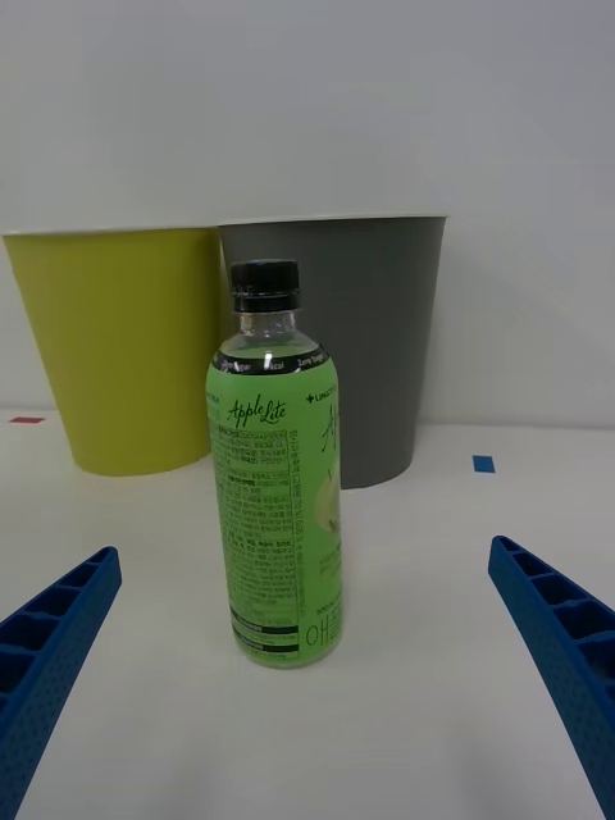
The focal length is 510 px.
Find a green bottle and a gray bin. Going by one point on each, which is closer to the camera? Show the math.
Green bottle: pixel (272, 405), depth ~ 21.4 cm
Gray bin: pixel (372, 300), depth ~ 38.2 cm
Comparison: 21.4 < 38.2
Closer: green bottle
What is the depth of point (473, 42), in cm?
45.6
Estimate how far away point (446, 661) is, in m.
0.266
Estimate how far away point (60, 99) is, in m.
0.542
